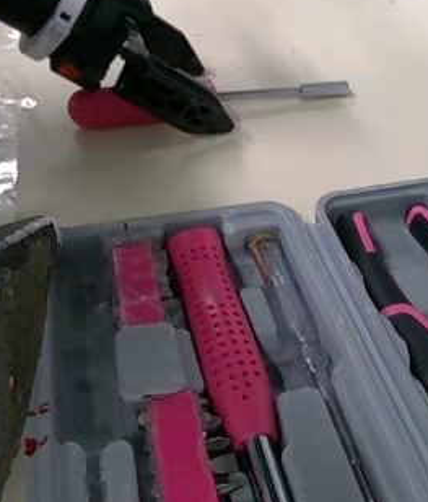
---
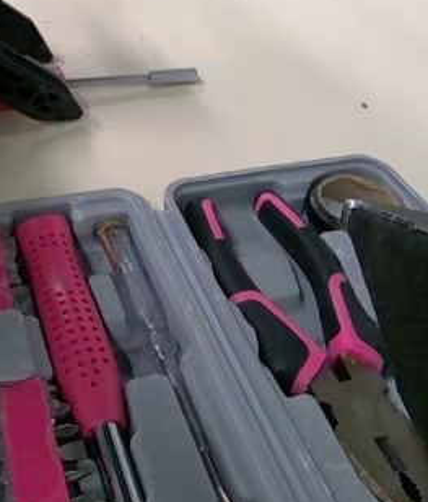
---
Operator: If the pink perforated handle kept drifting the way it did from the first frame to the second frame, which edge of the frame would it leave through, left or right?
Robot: left
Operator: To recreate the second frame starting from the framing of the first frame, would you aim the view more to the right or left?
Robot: right
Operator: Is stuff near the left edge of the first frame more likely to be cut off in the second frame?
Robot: yes
